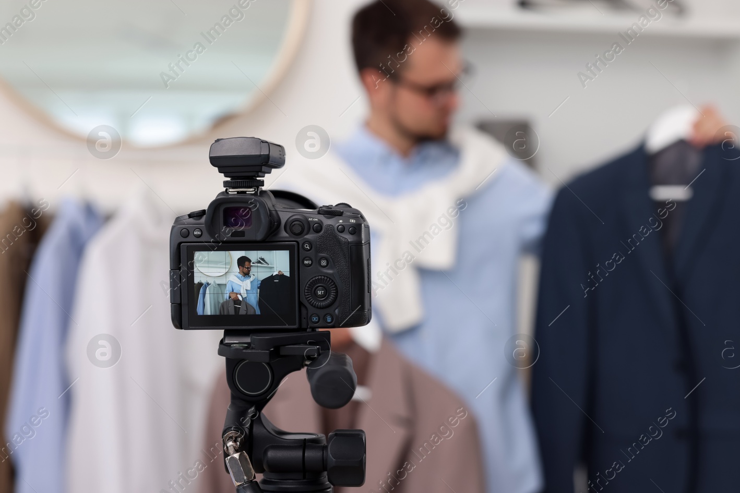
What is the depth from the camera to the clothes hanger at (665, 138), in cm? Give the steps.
Edge pixels: (676, 106), (679, 201)
Real span across the line of sight ≈ 18.5 cm
Span in the image = √((679 - 676)² + (201 - 106)²) = 95 px
Focal length ≈ 650 px
Depth = focal length × real span / span in the image = 650 × 18.5 / 95 = 126.6 cm
